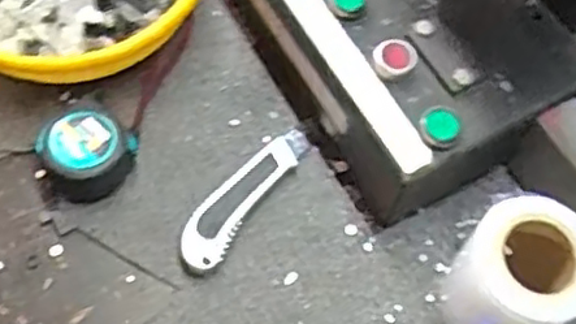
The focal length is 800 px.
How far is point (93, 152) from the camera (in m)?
0.559
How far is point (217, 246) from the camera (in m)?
0.582
